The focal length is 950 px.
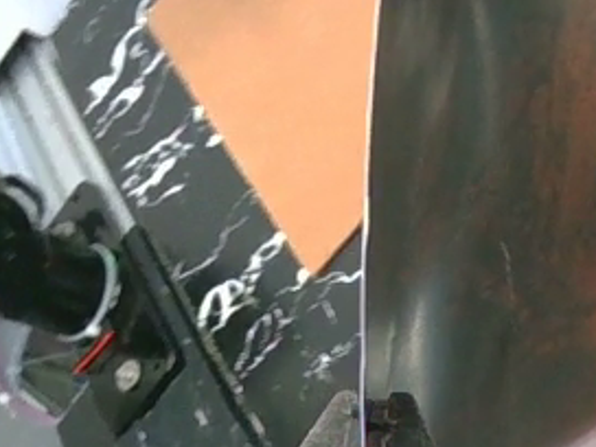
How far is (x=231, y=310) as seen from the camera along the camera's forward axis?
560mm

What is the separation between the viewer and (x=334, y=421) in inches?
4.96

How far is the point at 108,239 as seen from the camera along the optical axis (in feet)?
2.19

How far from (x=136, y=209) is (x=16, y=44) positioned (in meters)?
0.29

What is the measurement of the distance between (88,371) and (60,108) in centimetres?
24.8

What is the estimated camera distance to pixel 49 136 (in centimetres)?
78.0

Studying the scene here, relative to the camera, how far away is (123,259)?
641 mm

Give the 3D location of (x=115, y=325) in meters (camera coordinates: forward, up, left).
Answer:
(0.623, -0.066, 0.114)

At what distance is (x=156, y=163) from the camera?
66.4 centimetres

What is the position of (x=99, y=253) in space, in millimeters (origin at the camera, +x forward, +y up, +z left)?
(630, -20, 124)

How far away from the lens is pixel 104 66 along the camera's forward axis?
757mm

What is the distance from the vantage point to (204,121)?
2.102 ft

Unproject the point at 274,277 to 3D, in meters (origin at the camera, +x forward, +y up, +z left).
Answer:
(0.544, -0.031, 0.011)

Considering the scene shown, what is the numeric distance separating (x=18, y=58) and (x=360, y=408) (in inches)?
31.33

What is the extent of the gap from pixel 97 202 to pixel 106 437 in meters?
0.18

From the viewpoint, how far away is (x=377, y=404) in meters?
0.13
